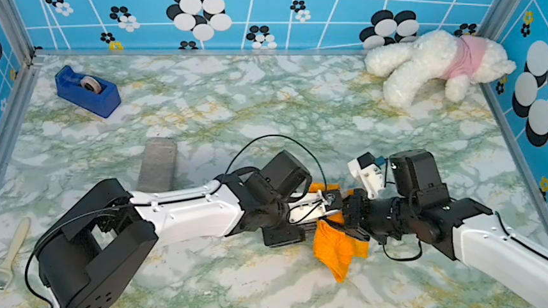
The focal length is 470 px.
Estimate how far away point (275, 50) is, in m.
1.267
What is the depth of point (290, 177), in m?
0.717
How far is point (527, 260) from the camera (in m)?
0.521
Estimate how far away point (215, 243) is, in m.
0.909
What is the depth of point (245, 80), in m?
1.174
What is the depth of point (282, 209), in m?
0.773
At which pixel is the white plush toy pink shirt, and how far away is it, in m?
(457, 61), 1.081 m
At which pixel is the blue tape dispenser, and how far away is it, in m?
(101, 98), 1.056 m
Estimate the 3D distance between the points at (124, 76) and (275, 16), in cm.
41.1
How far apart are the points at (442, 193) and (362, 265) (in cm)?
26.1
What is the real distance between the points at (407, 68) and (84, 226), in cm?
85.7
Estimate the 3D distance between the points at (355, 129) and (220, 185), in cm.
52.2
